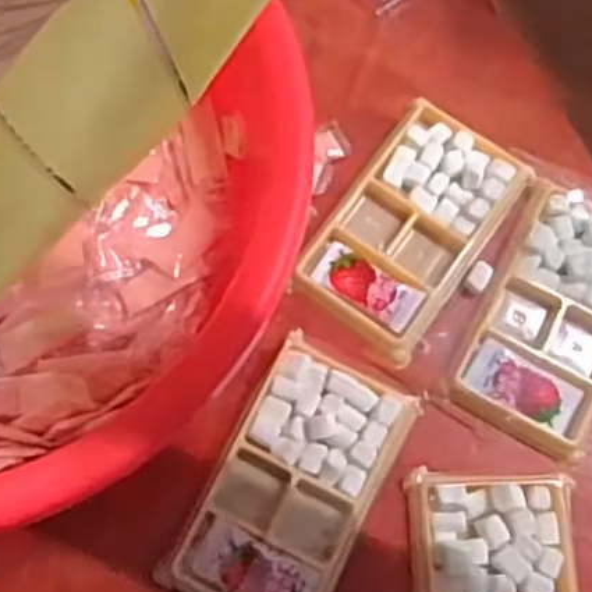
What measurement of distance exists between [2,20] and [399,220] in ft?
1.14

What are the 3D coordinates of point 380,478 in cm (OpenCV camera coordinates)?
(4.1, 8.8, 41.5)

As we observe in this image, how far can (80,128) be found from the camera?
200 mm

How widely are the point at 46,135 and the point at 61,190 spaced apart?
2.6 centimetres

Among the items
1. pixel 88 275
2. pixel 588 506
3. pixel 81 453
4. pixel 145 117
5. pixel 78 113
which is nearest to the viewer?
pixel 78 113

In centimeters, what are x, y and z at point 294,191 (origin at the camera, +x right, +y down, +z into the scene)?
(-0.1, -4.3, 34.2)

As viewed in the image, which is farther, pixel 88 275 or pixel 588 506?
pixel 588 506

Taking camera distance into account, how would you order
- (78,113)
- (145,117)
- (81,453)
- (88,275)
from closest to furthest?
(78,113)
(145,117)
(81,453)
(88,275)

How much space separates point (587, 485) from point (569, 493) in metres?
0.01

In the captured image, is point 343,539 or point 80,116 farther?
point 343,539

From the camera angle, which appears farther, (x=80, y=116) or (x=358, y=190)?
(x=358, y=190)

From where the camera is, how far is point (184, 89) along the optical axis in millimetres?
221

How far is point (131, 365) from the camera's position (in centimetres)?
38.3

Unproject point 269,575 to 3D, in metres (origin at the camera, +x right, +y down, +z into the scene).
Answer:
(-0.013, 0.131, 0.403)

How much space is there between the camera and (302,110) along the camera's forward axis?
0.35 m

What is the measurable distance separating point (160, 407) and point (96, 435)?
0.086 ft

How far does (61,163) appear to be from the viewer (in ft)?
0.69

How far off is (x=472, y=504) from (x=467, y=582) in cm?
3.5

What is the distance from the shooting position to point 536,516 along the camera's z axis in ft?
1.35

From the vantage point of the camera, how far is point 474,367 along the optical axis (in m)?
0.43

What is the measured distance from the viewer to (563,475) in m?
0.42

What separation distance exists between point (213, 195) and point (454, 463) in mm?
180

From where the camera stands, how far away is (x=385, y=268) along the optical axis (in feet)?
1.47
